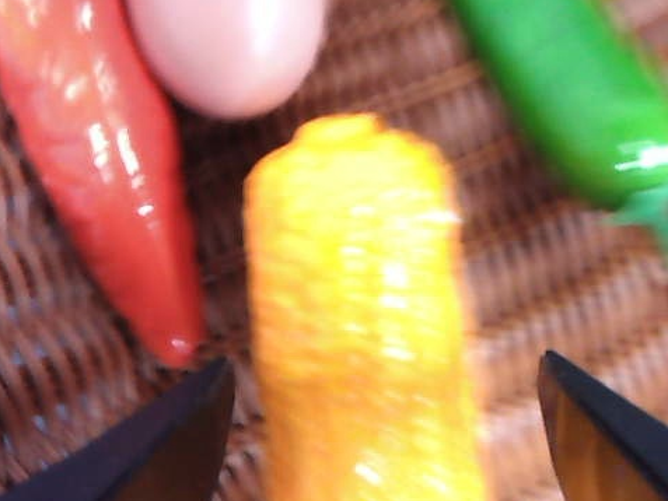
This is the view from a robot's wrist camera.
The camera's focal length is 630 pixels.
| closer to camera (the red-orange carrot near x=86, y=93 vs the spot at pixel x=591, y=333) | the red-orange carrot near x=86, y=93 |
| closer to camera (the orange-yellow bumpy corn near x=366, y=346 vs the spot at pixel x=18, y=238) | the orange-yellow bumpy corn near x=366, y=346 |
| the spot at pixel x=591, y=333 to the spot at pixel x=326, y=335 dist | 0.08 m |
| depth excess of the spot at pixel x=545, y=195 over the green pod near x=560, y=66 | 0.03 m |
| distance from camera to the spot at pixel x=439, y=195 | 0.12 m |
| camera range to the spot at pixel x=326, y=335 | 0.12 m |
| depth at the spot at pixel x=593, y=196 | 0.14 m |
